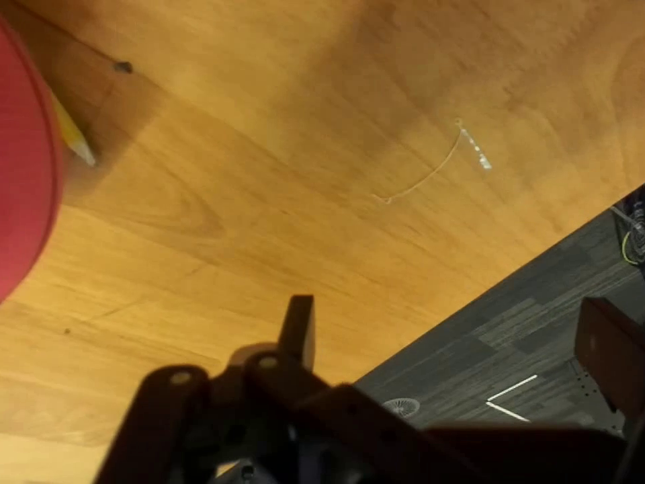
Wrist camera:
Operator: Pick the nearer of the floor @ [508, 336] and the table @ [338, 222].
1) the floor
2) the table
Robot: 2
Operator: Pick the nearer of the spot at pixel [412, 389] and the spot at pixel [295, 356].
1) the spot at pixel [412, 389]
2) the spot at pixel [295, 356]
Robot: 2
Operator: Pick the nearer of the spot at pixel [74, 126] and the spot at pixel [102, 441].
1) the spot at pixel [102, 441]
2) the spot at pixel [74, 126]
Robot: 2
Operator: Pick the nearer of the spot at pixel [605, 145] and the spot at pixel [195, 426].
1) the spot at pixel [605, 145]
2) the spot at pixel [195, 426]
Robot: 2
Operator: How far is the spot at pixel [496, 85] from where the picture was taken?
1) 11.5 in
2) 7.9 in
3) 5.4 in
4) 3.7 in
Robot: 2
Operator: How far is the table @ [338, 222] from the floor @ [508, 336]?
1) 67.9 in
2) 48.3 in
3) 34.4 in
Robot: 1
